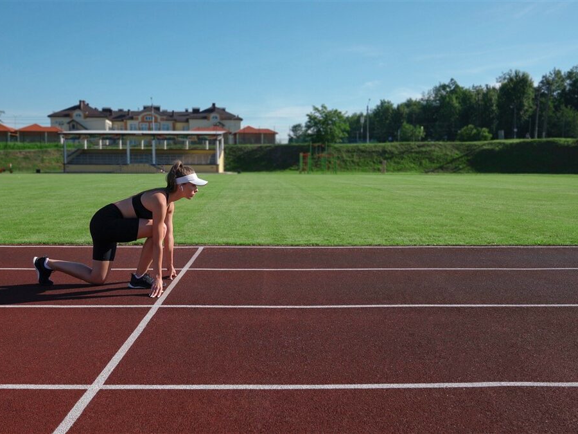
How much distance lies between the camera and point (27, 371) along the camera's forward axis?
165 inches

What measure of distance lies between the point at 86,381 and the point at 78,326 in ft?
4.92

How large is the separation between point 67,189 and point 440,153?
5782 centimetres

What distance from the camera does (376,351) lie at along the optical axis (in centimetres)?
479

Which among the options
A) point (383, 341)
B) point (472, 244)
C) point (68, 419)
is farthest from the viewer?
point (472, 244)

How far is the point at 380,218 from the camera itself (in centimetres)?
1496

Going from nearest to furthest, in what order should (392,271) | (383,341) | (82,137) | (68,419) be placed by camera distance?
(68,419), (383,341), (392,271), (82,137)

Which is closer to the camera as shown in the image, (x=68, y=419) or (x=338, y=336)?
(x=68, y=419)

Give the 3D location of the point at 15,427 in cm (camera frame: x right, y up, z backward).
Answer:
(-190, -146, -334)

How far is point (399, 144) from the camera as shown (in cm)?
7567

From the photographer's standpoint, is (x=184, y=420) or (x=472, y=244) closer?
(x=184, y=420)

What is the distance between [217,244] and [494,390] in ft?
24.0

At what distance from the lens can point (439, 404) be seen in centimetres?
375

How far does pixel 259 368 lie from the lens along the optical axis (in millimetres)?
4338

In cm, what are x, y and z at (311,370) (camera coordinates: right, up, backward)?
(20, -135, -432)

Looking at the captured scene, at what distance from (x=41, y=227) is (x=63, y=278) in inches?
225

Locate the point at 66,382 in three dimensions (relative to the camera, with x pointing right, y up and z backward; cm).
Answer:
(-186, -138, -402)

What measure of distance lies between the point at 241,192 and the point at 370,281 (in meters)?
18.7

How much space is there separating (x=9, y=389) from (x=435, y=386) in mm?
3470

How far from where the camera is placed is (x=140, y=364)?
4.38m

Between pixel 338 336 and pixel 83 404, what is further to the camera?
pixel 338 336

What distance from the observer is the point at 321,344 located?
4.94 m

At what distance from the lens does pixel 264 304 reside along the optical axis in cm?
631
